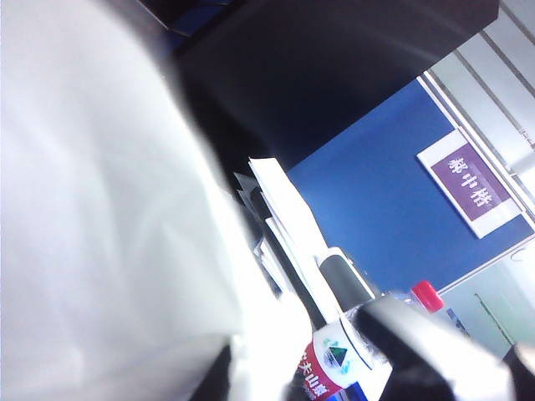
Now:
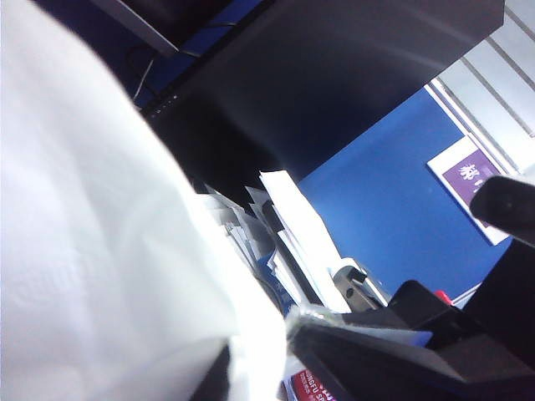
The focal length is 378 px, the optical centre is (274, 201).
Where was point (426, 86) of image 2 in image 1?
[419, 78]
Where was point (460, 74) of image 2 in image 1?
[452, 67]
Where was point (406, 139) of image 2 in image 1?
[397, 131]
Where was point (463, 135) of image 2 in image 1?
[453, 129]
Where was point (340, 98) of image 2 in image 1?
[333, 86]
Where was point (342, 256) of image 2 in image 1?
[329, 246]
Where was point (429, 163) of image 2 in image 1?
[418, 155]
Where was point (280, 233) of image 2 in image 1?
[267, 220]
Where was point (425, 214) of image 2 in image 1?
[412, 206]
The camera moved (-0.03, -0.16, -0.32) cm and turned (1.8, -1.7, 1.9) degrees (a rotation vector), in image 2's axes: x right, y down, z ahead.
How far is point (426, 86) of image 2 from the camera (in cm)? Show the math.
Match in image 1: (419, 78)
Lens distortion: small
Corrected for the turn = (419, 78) rotated by (-1.8, 1.7, -1.9) degrees = (427, 85)
Disparity in x = 427 - 426 = 1 px, too small to triangulate
Depth by eye ≈ 66.2 cm
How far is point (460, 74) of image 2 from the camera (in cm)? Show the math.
Match in image 1: (452, 67)
Lens distortion: small
Corrected for the turn = (452, 67) rotated by (-1.8, 1.7, -1.9) degrees = (459, 72)
Disparity in y = 72 - 74 = -2 px, too small to triangulate
Depth by eye ≈ 71.0 cm
